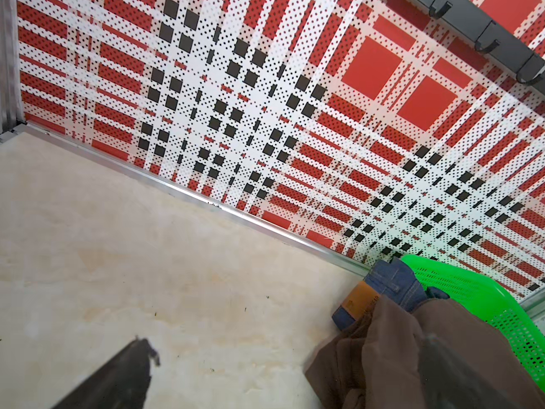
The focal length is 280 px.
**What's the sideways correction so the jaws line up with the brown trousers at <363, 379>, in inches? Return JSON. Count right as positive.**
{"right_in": 4.0}

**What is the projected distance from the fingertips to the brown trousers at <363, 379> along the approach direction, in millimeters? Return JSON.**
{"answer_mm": 154}

